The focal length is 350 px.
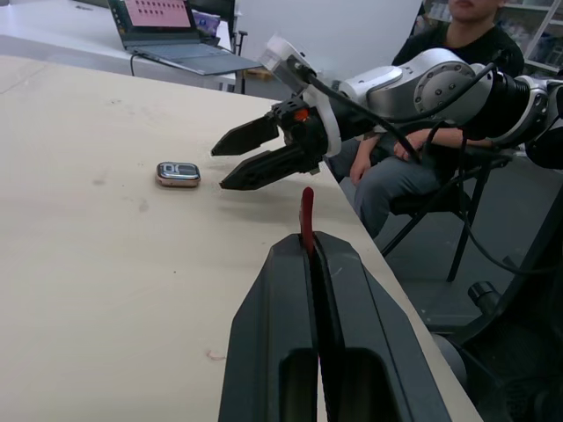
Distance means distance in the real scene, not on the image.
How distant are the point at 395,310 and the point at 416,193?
110.6 cm

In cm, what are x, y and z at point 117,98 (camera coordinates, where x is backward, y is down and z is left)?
(-47.3, -15.6, 22.6)

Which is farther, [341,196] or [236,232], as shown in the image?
[341,196]

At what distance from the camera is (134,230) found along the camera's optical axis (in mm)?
247

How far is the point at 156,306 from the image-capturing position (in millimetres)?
195

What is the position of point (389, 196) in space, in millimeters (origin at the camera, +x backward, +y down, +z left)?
(-1089, -50, -335)

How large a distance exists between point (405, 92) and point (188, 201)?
213 millimetres

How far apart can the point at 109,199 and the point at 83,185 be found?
0.099ft

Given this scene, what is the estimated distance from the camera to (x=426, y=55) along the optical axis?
1.026 ft

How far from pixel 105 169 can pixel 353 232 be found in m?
0.229

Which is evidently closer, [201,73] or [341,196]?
[341,196]

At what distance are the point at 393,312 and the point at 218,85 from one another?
85.3cm

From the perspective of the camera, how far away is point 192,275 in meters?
0.221

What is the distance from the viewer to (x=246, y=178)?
0.994 feet

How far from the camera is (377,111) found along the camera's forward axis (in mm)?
320

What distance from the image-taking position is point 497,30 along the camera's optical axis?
1016mm

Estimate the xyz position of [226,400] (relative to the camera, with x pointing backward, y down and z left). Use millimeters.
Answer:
(-55, 30, 9)

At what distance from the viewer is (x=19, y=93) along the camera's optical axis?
41.7 centimetres

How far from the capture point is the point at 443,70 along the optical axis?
0.979 feet

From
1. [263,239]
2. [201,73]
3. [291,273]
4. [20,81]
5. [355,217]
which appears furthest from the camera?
[201,73]

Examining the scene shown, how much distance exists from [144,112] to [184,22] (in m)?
0.728

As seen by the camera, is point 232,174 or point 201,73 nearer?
point 232,174

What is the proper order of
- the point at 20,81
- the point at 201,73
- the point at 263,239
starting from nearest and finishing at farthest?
1. the point at 263,239
2. the point at 20,81
3. the point at 201,73
